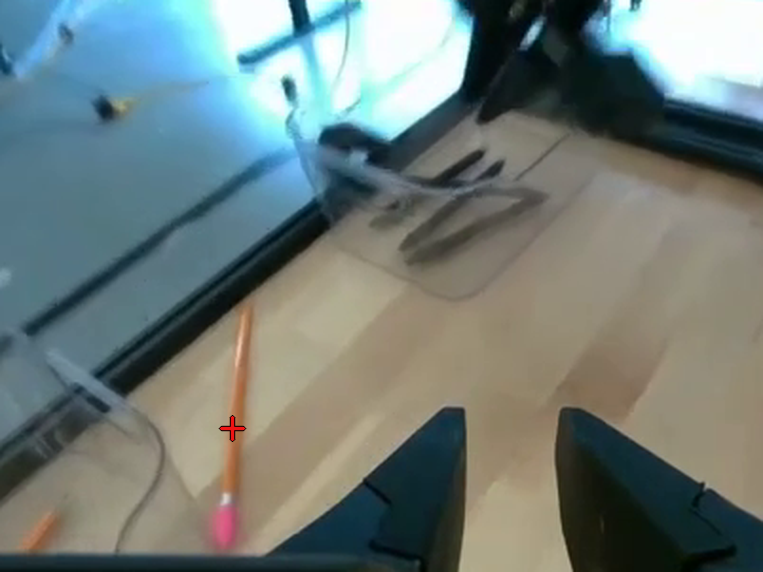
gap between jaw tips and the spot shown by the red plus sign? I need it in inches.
approx. 12.6 inches
